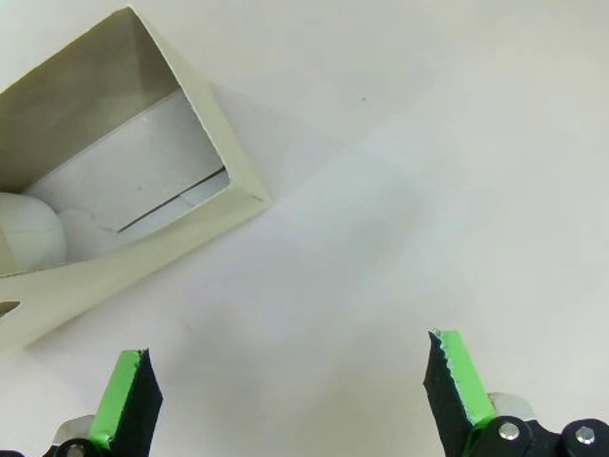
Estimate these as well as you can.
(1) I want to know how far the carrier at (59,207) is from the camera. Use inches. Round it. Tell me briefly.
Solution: The camera is separated from the carrier at (59,207) by 10in.
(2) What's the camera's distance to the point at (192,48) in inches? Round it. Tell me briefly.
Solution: The camera sees the point at (192,48) at a depth of 10in.
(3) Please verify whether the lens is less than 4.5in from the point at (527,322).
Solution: no
